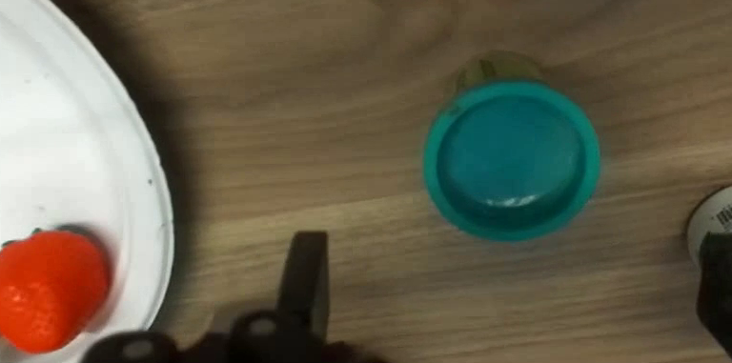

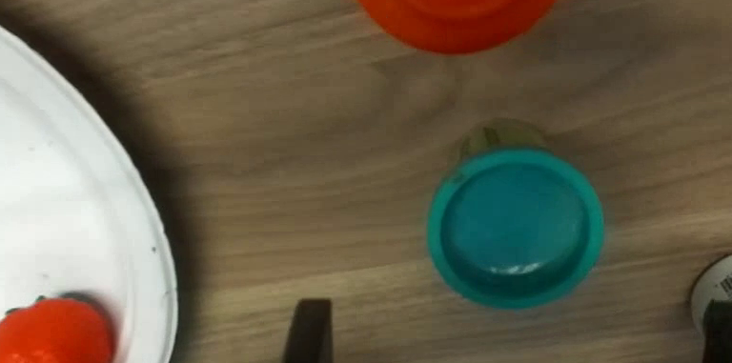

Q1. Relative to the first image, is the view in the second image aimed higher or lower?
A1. higher

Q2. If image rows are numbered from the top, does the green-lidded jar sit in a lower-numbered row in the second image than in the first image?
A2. no

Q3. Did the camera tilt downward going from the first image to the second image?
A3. no

